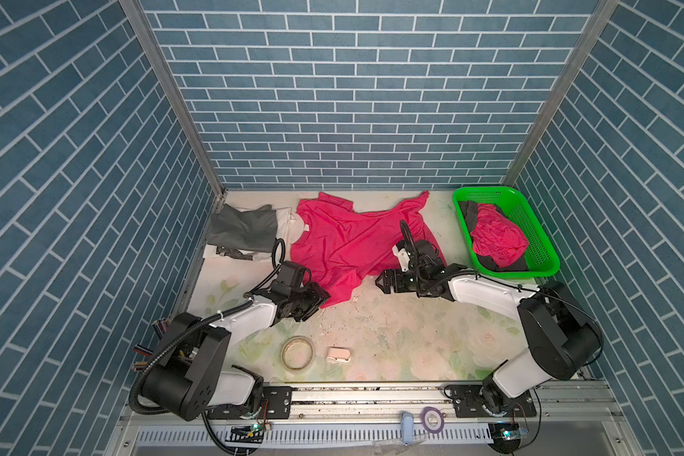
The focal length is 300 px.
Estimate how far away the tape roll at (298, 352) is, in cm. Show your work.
Physical size ≈ 9.6 cm
Opposite edges: (281, 352), (315, 352)
Size in the image = 315 - 281 = 34 px
Depth = focal length × physical size / size in the image = 300 × 9.6 / 34 = 84.7 cm
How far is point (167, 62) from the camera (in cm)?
87.6
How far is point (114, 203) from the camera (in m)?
0.714
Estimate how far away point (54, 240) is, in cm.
56.8
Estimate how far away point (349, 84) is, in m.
0.926
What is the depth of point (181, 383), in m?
0.425
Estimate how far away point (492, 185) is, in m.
1.244
